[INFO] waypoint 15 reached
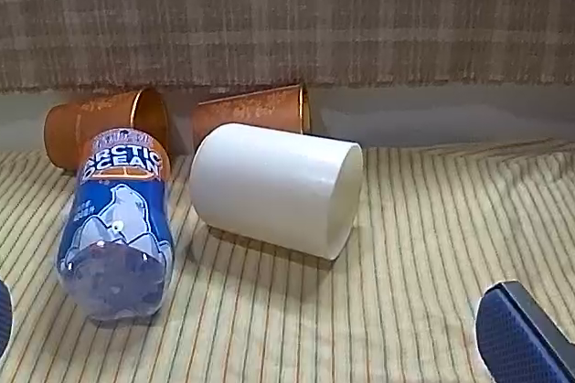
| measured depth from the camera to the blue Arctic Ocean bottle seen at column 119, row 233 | 29 centimetres |
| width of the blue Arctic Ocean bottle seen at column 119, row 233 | 6 centimetres |
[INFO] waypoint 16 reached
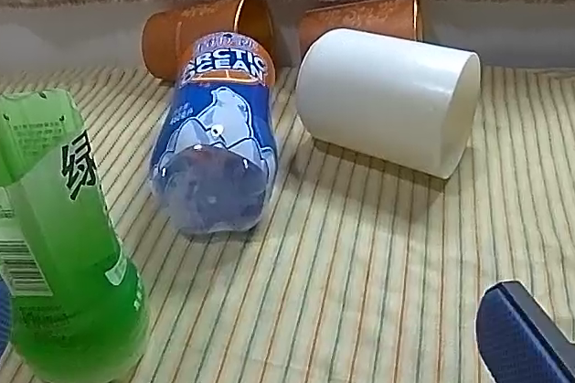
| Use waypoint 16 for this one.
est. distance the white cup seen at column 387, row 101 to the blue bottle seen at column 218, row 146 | 10 centimetres |
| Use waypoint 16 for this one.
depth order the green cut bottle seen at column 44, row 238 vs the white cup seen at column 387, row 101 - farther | the white cup |
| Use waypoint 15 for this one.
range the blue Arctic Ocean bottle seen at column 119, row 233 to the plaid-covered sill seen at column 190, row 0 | 20 centimetres |
